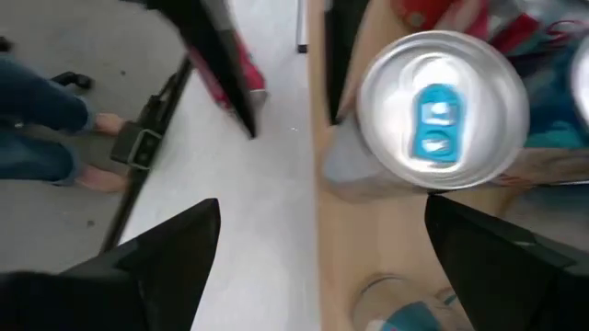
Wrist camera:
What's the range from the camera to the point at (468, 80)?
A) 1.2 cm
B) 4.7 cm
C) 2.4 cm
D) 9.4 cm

D

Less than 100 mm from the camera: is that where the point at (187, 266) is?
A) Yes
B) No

A

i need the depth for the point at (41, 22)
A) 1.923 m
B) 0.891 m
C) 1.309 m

C

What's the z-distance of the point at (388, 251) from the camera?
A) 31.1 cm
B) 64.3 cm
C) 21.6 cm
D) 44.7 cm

C

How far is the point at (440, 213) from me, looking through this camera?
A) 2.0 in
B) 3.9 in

B

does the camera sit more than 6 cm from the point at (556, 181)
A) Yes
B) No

A

